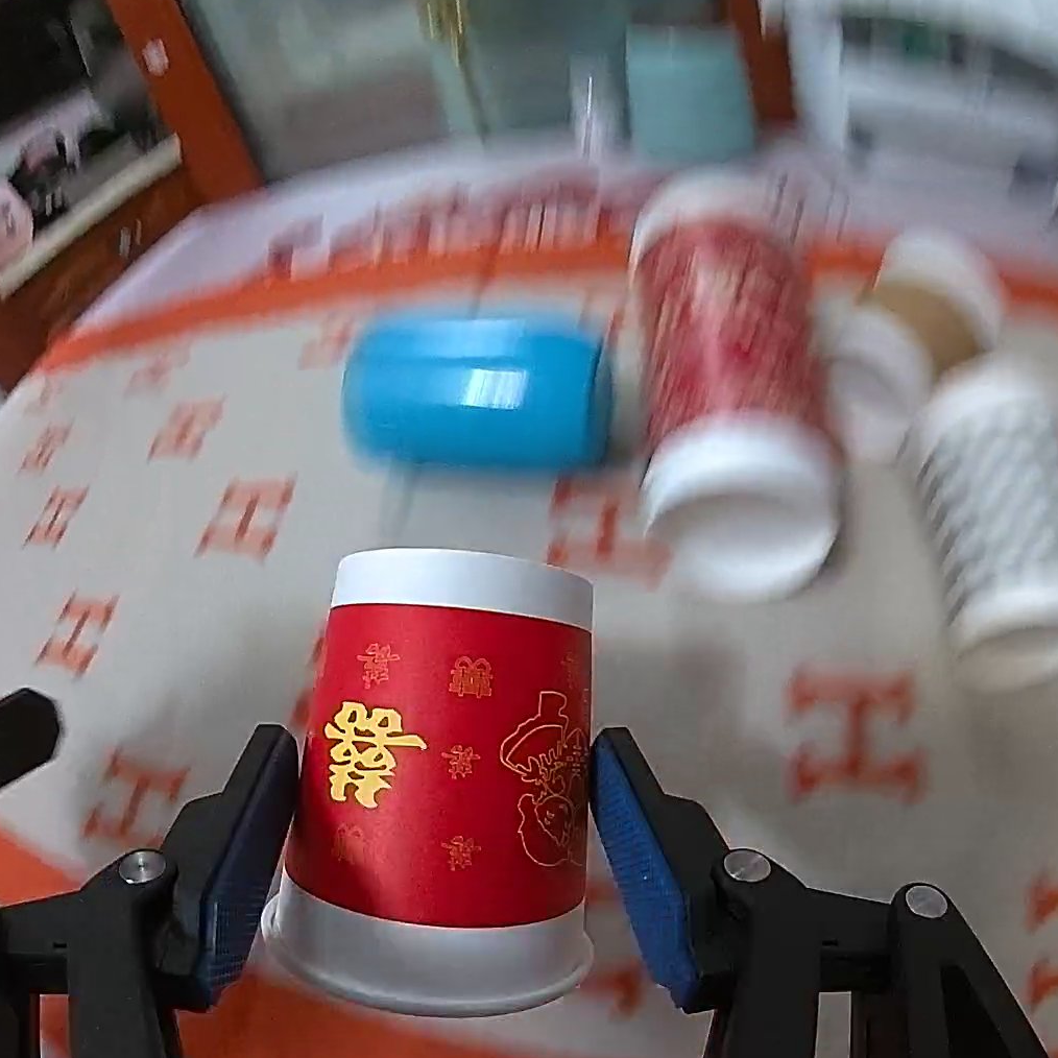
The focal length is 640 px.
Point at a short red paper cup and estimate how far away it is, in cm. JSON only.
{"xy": [433, 884], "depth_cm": 9.3}
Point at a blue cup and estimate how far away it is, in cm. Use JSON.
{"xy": [439, 389], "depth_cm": 23.9}
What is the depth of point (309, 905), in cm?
9.8
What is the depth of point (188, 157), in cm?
68.3
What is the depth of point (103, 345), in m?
0.538
